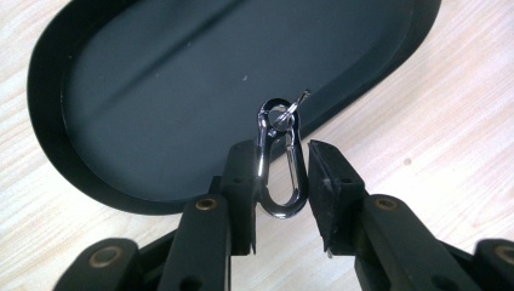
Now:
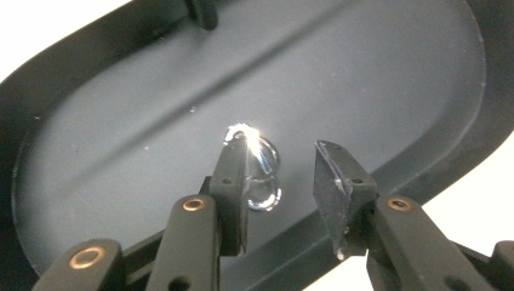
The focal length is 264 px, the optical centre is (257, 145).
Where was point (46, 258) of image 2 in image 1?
[95, 160]
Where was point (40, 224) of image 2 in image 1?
[87, 136]
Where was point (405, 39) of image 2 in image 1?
out of view
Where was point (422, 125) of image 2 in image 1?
[364, 46]
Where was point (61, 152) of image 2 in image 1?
[93, 82]
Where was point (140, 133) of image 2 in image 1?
[150, 65]
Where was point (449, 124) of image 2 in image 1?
[385, 44]
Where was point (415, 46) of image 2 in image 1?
out of view
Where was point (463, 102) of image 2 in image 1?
[396, 27]
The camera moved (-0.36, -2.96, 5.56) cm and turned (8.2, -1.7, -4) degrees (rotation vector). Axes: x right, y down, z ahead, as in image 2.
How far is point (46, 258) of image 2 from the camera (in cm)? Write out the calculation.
Match in image 1: (95, 160)
Lens distortion: small
Without the rotation = (95, 160) rotated by (-8.2, 1.7, 4) degrees = (101, 187)
Shift in y = 187 - 258 = -71 px
Pixels from centre = 187 - 145 = 42 px
Depth = (focal length * move down - pixels from centre * move ahead) / shift = (264 * (-2.96) - 42 * 5.56) / (-71) = (-781.44 - 233.52) / (-71) = -1014.96 / (-71) = 14.3 cm
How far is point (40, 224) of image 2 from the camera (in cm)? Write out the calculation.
Match in image 1: (87, 136)
Lens distortion: small
Without the rotation = (87, 136) rotated by (-8.2, 1.7, 4) degrees = (97, 162)
Shift in y = 162 - 224 = -62 px
Pixels from centre = 162 - 145 = 17 px
Depth = (focal length * move down - pixels from centre * move ahead) / shift = (264 * (-2.96) - 17 * 5.56) / (-62) = (-781.44 - 94.52) / (-62) = -875.96 / (-62) = 14.1 cm
